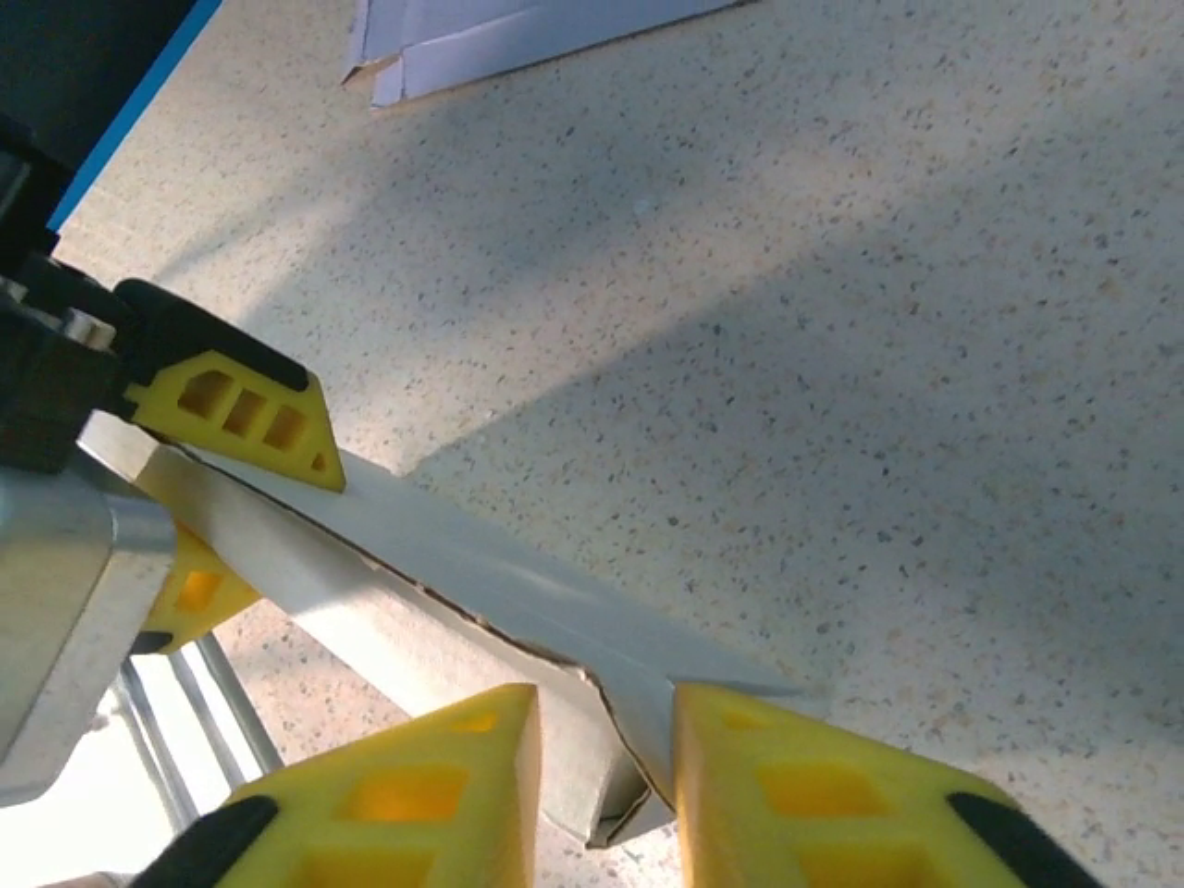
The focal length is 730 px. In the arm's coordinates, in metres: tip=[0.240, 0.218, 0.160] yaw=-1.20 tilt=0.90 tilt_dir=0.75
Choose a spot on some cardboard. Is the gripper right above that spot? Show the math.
Cardboard: at (426, 47)
Going straight down, the gripper lands at: (643, 720)
Offset right in the image ≈ -0.166 m
Offset up in the image ≈ 0.343 m
Image right, in the arm's axes = (cos(yaw), sin(yaw)) = (cos(-1.20), sin(-1.20)) = (0.362, -0.932)
Image up, in the arm's axes = (-sin(yaw), cos(yaw)) = (0.932, 0.362)
Move = offset right · image right + offset up · image up = -0.166 · (0.362, -0.932) + 0.343 · (0.932, 0.362) = (0.260, 0.279) m
Target = tip + move = (0.240, 0.218) + (0.260, 0.279) = (0.500, 0.497) m
Length of the move = √(0.260² + 0.279²) = 0.381 m
Lined up (within 0.02 m)? 0.381 ≥ 0.02, so no
